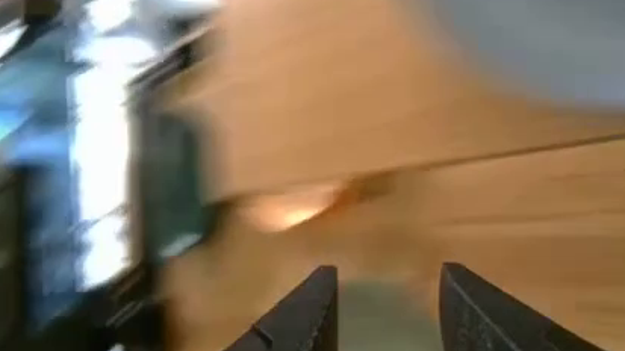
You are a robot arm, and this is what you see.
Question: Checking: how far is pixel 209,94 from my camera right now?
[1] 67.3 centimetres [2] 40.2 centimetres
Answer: [1]

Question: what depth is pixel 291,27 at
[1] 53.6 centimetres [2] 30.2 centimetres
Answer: [1]

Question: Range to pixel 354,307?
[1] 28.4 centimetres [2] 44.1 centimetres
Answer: [2]

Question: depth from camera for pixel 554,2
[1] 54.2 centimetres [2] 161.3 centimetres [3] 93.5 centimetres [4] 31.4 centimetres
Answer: [4]

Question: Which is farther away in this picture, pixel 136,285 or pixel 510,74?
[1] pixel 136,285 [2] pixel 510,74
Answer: [1]

